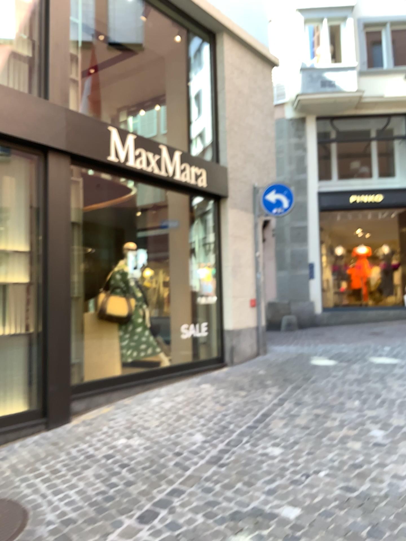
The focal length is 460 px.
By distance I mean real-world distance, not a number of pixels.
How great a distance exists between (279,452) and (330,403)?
124 centimetres

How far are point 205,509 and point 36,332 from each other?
242cm

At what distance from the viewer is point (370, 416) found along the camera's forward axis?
3.99m

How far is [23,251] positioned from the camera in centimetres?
429

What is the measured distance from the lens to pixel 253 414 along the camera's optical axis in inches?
172

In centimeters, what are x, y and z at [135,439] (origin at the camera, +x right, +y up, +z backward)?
(-58, -145, -388)

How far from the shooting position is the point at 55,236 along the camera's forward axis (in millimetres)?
4484

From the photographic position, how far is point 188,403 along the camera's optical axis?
480 centimetres

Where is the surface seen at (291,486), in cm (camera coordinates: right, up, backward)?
(56, -138, -290)

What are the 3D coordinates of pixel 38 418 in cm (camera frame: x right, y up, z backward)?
(-158, -143, -438)

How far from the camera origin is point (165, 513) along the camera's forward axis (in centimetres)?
272

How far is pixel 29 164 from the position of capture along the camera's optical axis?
4406mm

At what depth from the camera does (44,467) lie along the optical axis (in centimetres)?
346

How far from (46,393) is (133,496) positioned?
1.81 m

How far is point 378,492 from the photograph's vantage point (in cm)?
270
